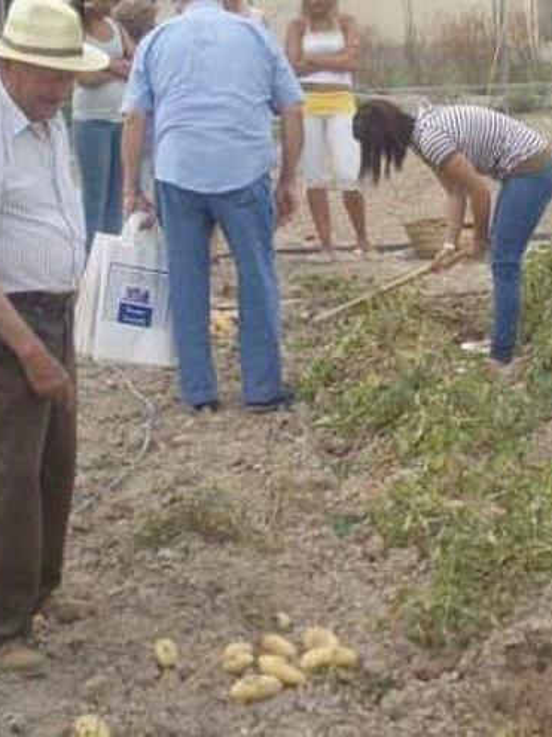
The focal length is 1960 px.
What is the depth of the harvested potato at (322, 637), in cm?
548.0
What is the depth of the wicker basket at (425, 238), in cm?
1046.9
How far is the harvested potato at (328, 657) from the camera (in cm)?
532.8
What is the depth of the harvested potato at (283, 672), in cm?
528.1
